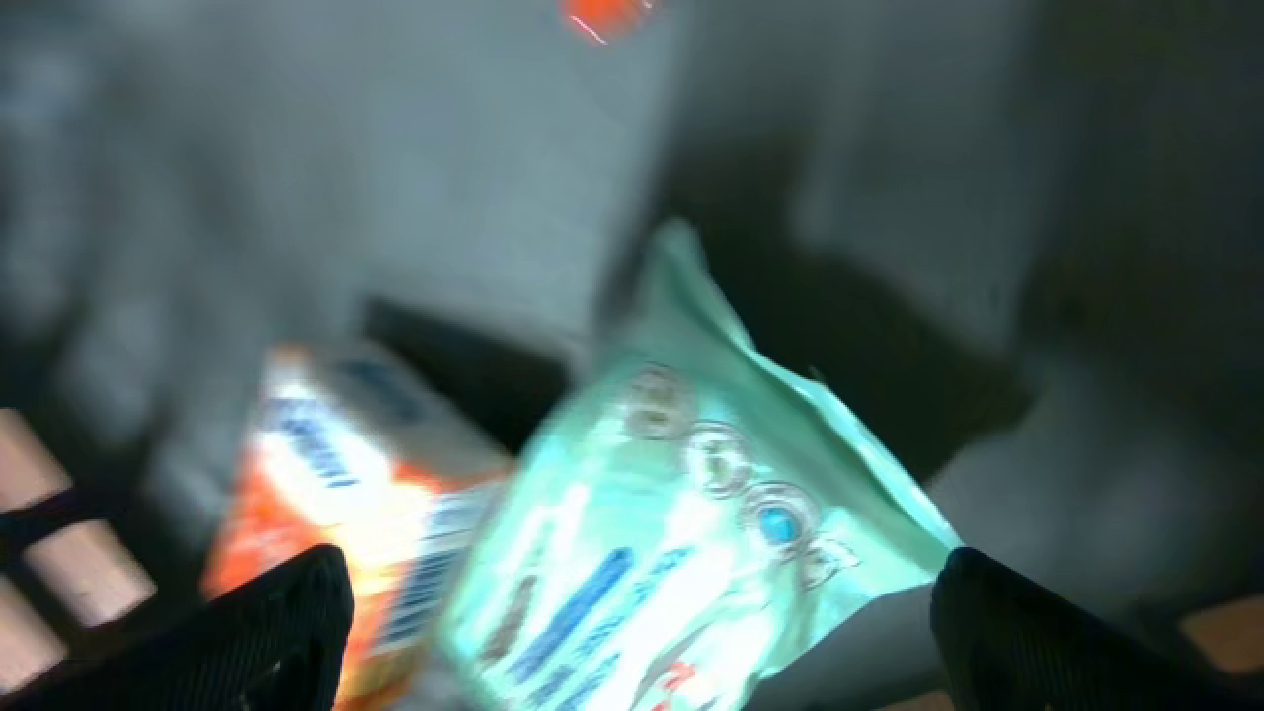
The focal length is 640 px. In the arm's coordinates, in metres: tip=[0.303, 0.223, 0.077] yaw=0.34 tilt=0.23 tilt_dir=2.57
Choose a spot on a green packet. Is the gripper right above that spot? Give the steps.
Green packet: at (713, 516)
Where the gripper would land: (656, 483)
Error right in the image ≈ 0.012 m
Error up in the image ≈ -0.005 m
Image right, in the arm's axes = (cos(yaw), sin(yaw)) = (cos(0.34), sin(0.34)) = (0.943, 0.333)
Image up, in the arm's axes = (-sin(yaw), cos(yaw)) = (-0.333, 0.943)
Move = error right · image right + error up · image up = 0.012 · (0.943, 0.333) + (-0.005) · (-0.333, 0.943) = (0.013, -0.001) m
Goal = tip + move = (0.303, 0.223) + (0.013, -0.001) = (0.316, 0.222) m
Distance to move = √(0.013² + (-0.001)²) = 0.013 m
Lined up (within 0.02 m)? 0.013 < 0.02, so yes
